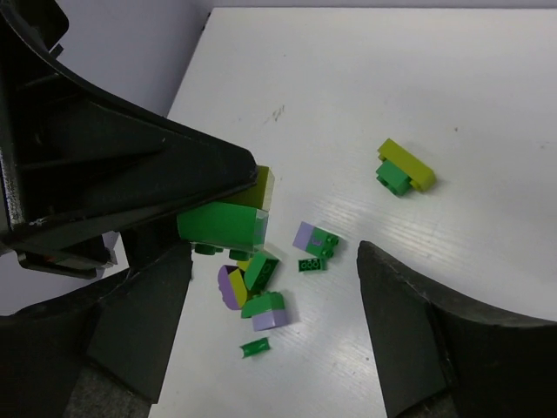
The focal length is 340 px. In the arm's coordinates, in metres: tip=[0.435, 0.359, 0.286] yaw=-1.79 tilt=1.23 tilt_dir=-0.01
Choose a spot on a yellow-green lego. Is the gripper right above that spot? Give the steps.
Yellow-green lego: pixel (422, 176)
Spot straight below the gripper: (273, 249)
Error right in the image ≈ 0.032 m
Error up in the image ≈ 0.108 m
Image right, in the arm's axes = (cos(yaw), sin(yaw)) = (cos(-1.79), sin(-1.79)) = (-0.217, -0.976)
Image up, in the arm's axes = (-sin(yaw), cos(yaw)) = (0.976, -0.217)
Move = error right × image right + error up × image up = 0.032 × (-0.217, -0.976) + 0.108 × (0.976, -0.217) = (0.098, -0.055) m
New position = tip + move = (0.435, 0.359) + (0.098, -0.055) = (0.533, 0.304) m
Distance to move = √(0.098² + (-0.055)²) = 0.112 m
Lined up (within 0.02 m)? 0.112 ≥ 0.02, so no
